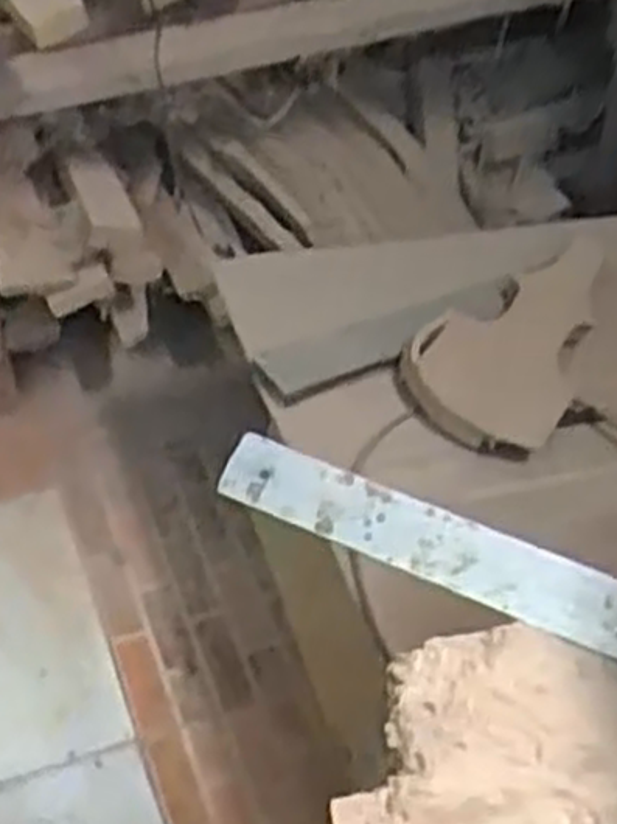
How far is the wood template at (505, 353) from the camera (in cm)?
133.0
